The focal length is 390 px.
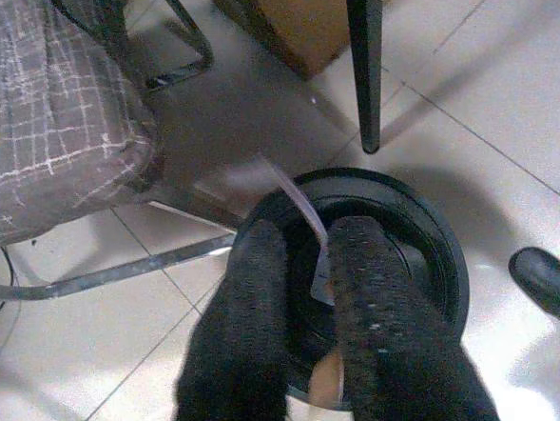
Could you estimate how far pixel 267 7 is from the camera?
0.582m

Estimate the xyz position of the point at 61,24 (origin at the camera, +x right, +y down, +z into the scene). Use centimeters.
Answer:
(-18.6, -15.8, 32.4)

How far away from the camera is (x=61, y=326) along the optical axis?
738mm

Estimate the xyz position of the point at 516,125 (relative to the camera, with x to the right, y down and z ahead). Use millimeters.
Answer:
(379, -137, 627)

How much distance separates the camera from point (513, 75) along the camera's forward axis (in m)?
0.640

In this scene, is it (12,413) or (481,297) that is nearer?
(481,297)

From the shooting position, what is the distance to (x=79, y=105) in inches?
12.21

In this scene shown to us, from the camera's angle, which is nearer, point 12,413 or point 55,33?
point 55,33

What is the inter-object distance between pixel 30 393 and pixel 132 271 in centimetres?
31.2

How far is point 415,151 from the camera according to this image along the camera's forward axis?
2.147 feet

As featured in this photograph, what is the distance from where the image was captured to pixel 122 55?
34.5 cm

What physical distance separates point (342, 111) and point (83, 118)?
1.580 ft

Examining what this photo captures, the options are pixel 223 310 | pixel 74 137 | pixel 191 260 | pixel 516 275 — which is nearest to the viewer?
pixel 223 310

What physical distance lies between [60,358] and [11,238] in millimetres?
504

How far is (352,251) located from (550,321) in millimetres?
637

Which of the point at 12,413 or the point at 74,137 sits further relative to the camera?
the point at 12,413

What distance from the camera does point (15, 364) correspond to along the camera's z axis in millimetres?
749

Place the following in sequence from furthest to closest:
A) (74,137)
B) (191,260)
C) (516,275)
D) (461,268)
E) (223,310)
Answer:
(191,260) → (516,275) → (461,268) → (74,137) → (223,310)

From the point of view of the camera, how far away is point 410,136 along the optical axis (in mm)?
660

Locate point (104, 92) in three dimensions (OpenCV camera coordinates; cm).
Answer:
(-14.7, -9.8, 31.9)

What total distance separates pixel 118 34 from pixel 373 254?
36.5 cm

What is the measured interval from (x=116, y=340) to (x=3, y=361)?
25.2 cm

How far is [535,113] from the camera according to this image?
62.3 centimetres
